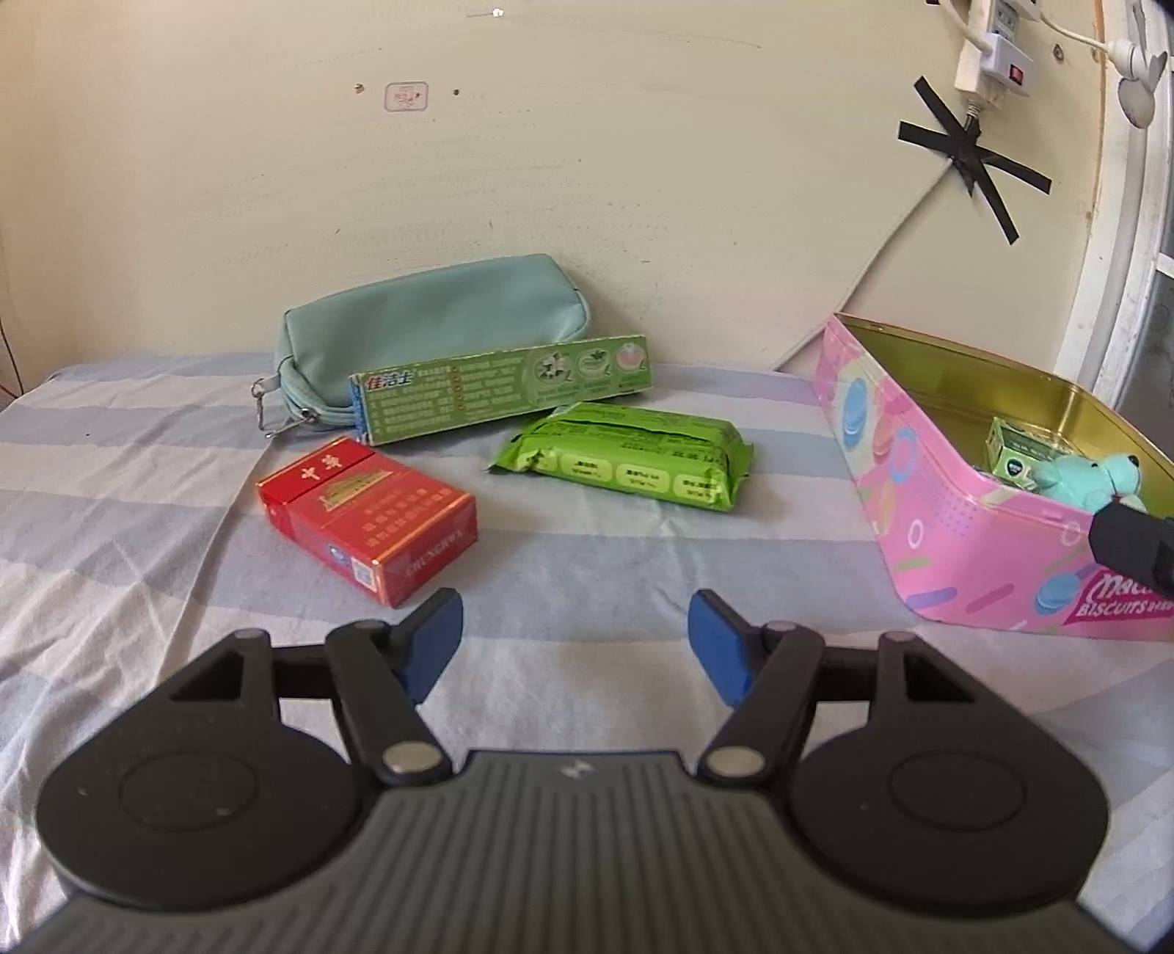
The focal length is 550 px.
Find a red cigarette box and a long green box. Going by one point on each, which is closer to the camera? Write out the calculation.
Red cigarette box: pixel (367, 518), depth ≈ 20.5 cm
Long green box: pixel (500, 386), depth ≈ 31.3 cm
Depths: 20.5 < 31.3
Closer to the camera: red cigarette box
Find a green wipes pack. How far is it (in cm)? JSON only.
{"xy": [624, 459], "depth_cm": 25.7}
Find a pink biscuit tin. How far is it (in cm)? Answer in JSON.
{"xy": [947, 529], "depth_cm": 18.7}
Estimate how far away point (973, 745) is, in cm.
5.2
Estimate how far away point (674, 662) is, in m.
0.185
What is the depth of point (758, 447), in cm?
32.8
